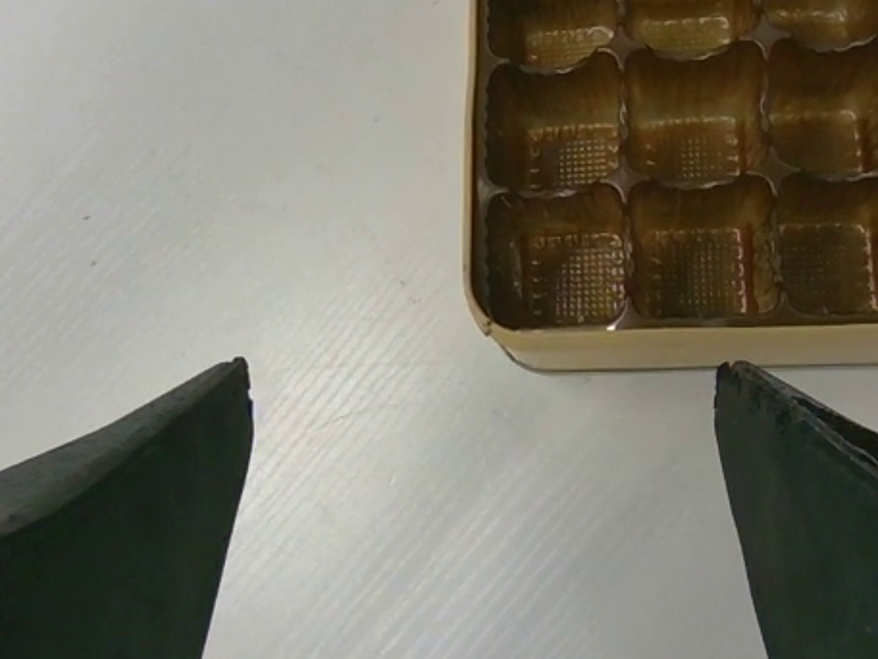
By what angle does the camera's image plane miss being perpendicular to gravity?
roughly 18°
